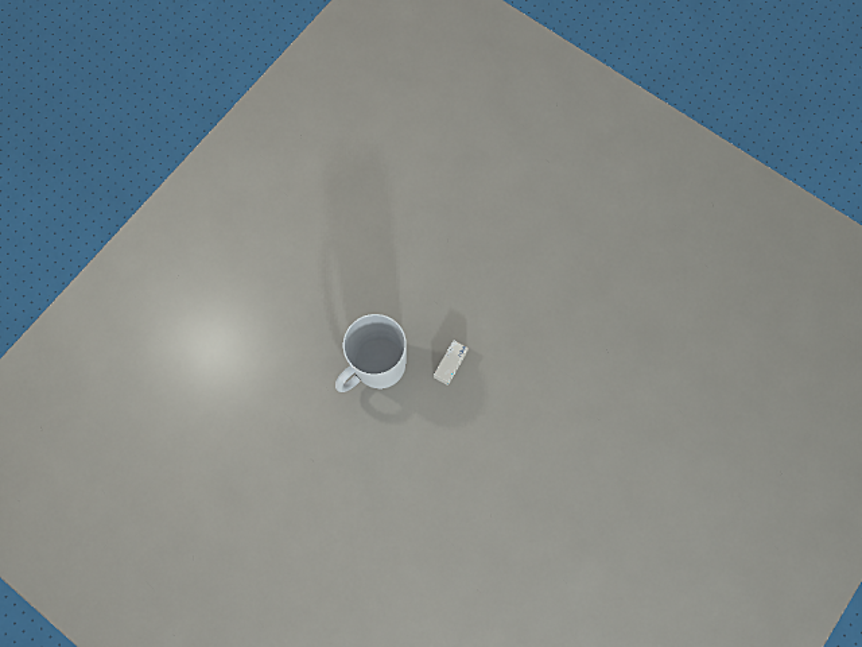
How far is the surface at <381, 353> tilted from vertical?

Approximately 90°

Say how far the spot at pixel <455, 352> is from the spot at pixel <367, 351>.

Approximately 4.4 inches

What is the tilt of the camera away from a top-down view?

Approximately 16°

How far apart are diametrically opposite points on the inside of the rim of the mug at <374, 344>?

Approximately 2.7 inches

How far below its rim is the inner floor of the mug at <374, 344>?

Approximately 3.5 inches

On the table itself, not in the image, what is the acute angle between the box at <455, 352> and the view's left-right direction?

Approximately 60°

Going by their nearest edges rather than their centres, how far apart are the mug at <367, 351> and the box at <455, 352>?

Approximately 1.4 inches

